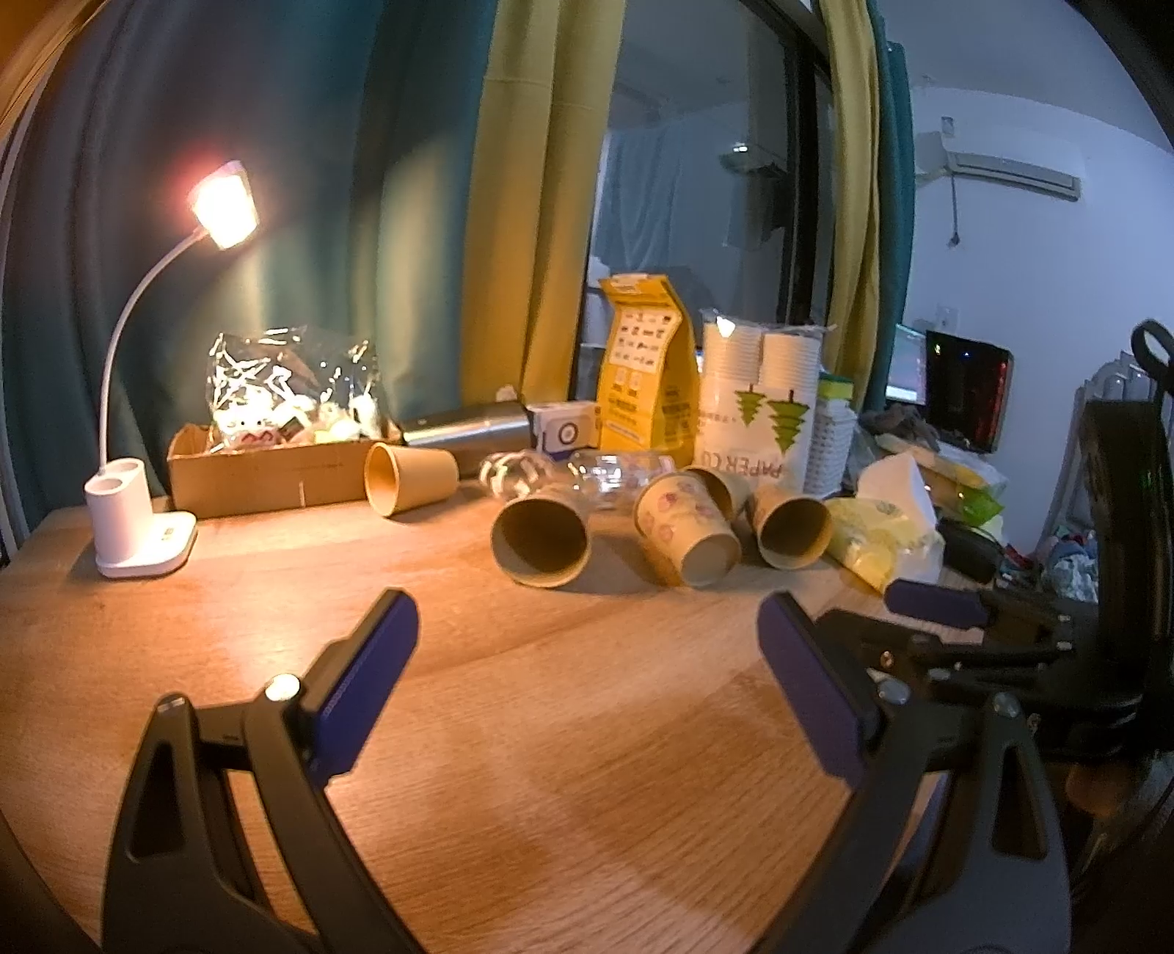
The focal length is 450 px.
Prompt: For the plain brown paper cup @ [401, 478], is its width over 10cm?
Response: No.

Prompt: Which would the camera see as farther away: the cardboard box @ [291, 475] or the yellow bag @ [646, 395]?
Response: The yellow bag.

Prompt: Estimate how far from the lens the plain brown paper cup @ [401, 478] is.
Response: Approximately 39.2cm.

